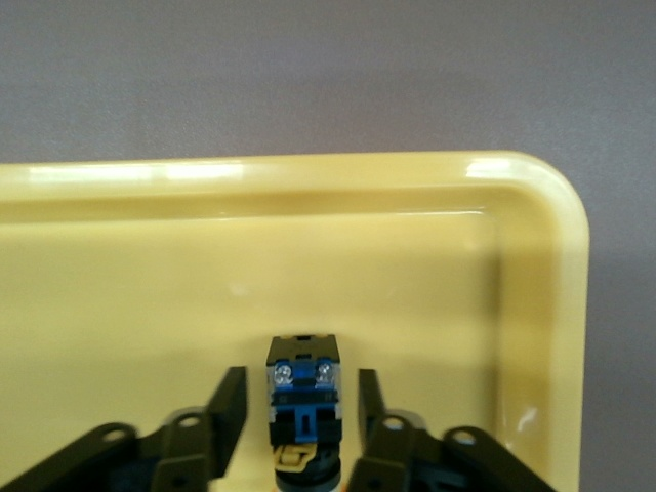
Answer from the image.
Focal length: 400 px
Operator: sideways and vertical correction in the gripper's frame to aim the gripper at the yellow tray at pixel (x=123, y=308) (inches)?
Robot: To center the yellow tray at pixel (x=123, y=308) on the tool axis, the gripper moves 3.4 inches to the left and 1.1 inches up.
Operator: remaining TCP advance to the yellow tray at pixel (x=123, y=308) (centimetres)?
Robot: In the pointing direction, the distance still to close between the jaws and the yellow tray at pixel (x=123, y=308) is 2.7 centimetres.
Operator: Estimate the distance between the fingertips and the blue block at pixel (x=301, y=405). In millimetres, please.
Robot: The separation between the fingertips and the blue block at pixel (x=301, y=405) measures 8 millimetres.
